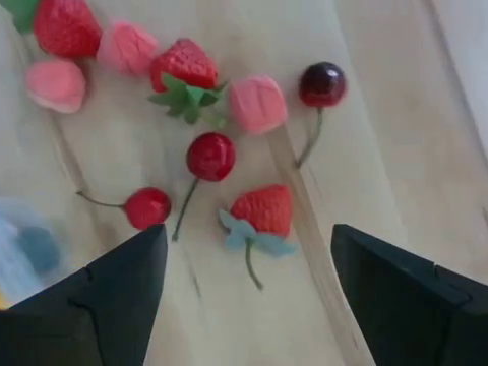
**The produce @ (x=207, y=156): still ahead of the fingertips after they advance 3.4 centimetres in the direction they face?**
Yes

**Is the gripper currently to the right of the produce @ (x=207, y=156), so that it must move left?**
Yes

